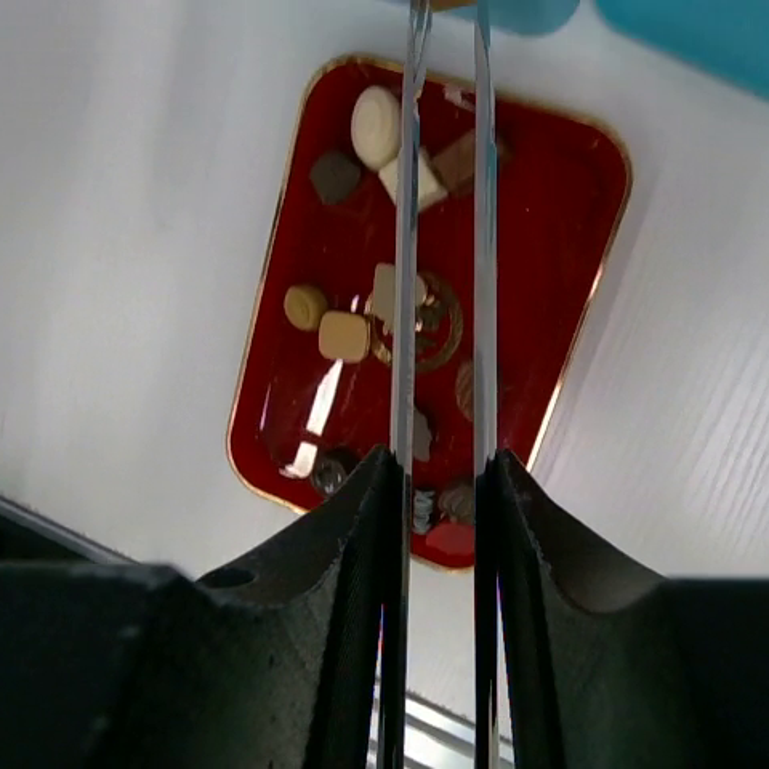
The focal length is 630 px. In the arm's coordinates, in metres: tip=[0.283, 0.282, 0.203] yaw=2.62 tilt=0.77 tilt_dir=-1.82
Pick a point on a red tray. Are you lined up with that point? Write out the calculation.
Red tray: at (564, 175)
Going straight down, the gripper lands at: (538, 371)
Offset right in the image ≈ 0.011 m
Offset up in the image ≈ 0.097 m
Image right, in the arm's axes = (cos(yaw), sin(yaw)) = (cos(2.62), sin(2.62)) = (-0.867, 0.498)
Image up, in the arm's axes = (-sin(yaw), cos(yaw)) = (-0.498, -0.867)
Move = offset right · image right + offset up · image up = 0.011 · (-0.867, 0.498) + 0.097 · (-0.498, -0.867) = (-0.058, -0.079) m
New position = tip + move = (0.283, 0.282) + (-0.058, -0.079) = (0.225, 0.203) m
Distance to move = √((-0.058)² + (-0.079)²) = 0.098 m
Lined up (within 0.02 m)? 0.098 ≥ 0.02, so no
